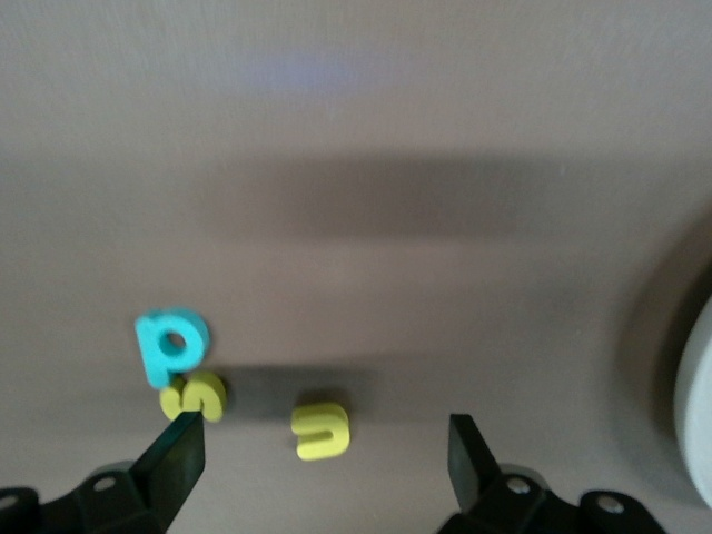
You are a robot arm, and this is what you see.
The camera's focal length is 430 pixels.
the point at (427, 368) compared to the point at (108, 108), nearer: the point at (108, 108)
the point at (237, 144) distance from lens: 5.9 inches
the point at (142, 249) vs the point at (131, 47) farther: the point at (142, 249)
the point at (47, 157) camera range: 5.8 inches
